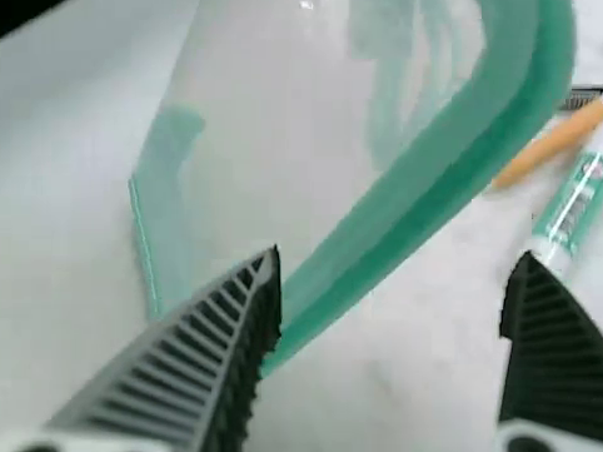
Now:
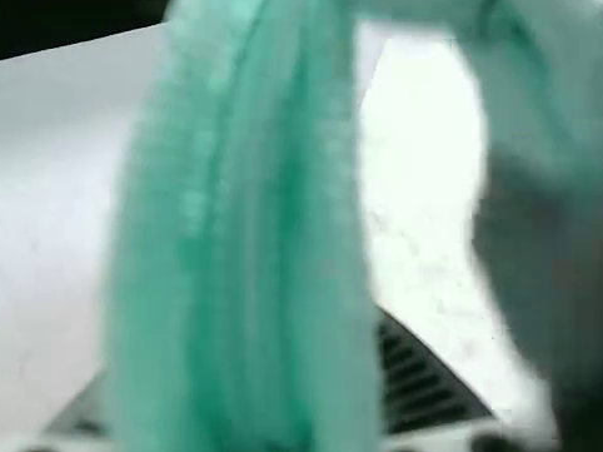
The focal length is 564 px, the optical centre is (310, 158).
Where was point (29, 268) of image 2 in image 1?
[7, 285]
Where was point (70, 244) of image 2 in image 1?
[39, 252]
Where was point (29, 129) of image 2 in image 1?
out of view
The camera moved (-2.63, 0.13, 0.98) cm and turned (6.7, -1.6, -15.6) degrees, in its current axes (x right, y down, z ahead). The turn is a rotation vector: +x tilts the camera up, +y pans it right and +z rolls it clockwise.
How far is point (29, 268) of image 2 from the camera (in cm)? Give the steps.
Same point in image 1: (7, 285)
Lens distortion: small
With the camera's turn undone = (7, 285) rotated by (-6.7, 1.6, 15.6) degrees = (-12, 267)
Parallax in x = -12 − 29 = -41 px
Pixels from centre = -12 − 310 = -322 px
Depth = (focal length × move right − pixels from centre × move ahead) / parallax = (564 × (-2.63) − (-322) × 0.98) / (-41) = (-1483.32 − (-315.56)) / (-41) = -1167.76 / (-41) = 28.5 cm
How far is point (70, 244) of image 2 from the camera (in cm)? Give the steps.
Same point in image 1: (39, 252)
Lens distortion: small
With the camera's turn undone = (39, 252) rotated by (-6.7, 1.6, 15.6) degrees = (29, 243)
Parallax in x = 29 − 70 = -41 px
Pixels from centre = 29 − 310 = -281 px
Depth = (focal length × move right − pixels from centre × move ahead) / parallax = (564 × (-2.63) − (-281) × 0.98) / (-41) = (-1483.32 − (-275.38)) / (-41) = -1207.94 / (-41) = 29.5 cm
